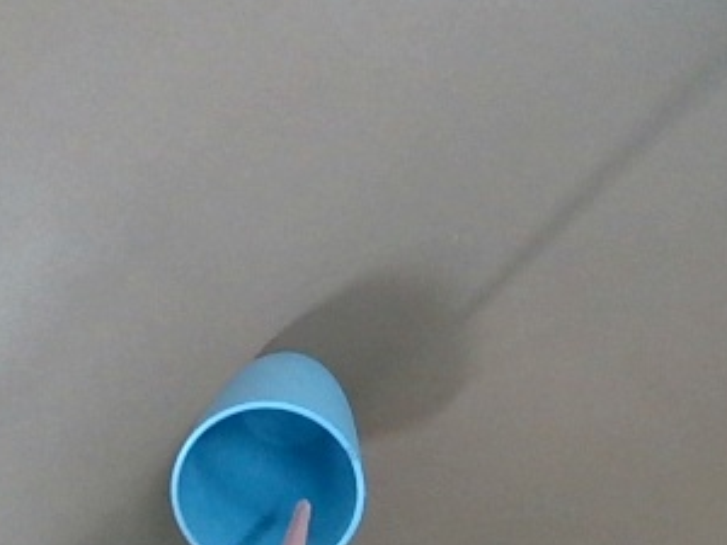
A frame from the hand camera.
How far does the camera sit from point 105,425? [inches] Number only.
18.8
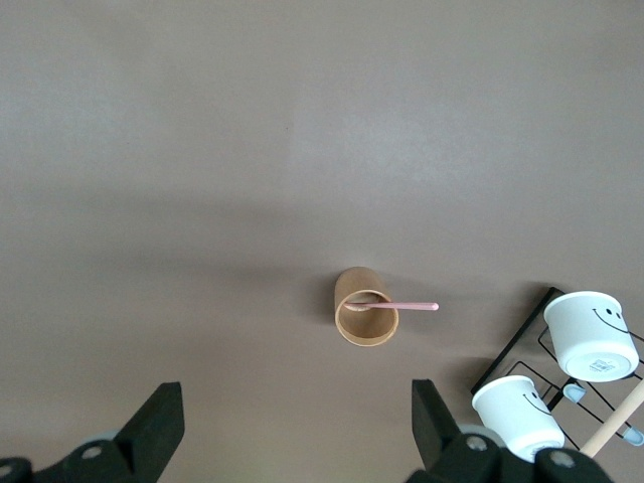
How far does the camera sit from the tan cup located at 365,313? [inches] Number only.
22.3
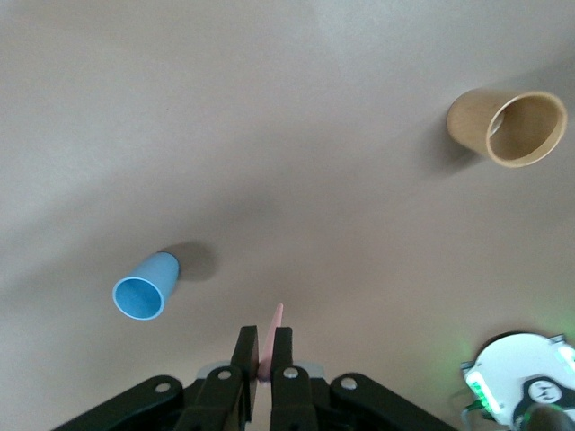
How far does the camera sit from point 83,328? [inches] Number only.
27.0
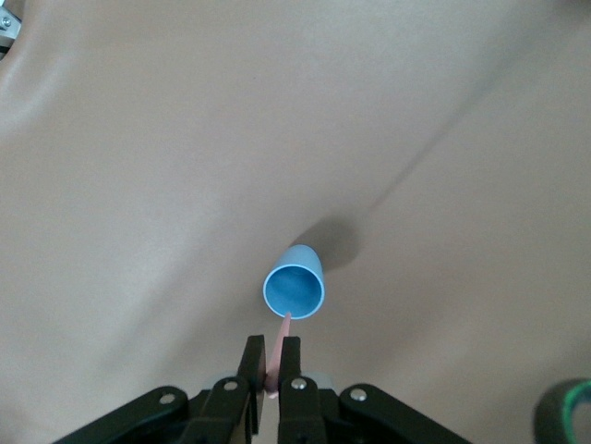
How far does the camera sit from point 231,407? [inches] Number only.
4.2
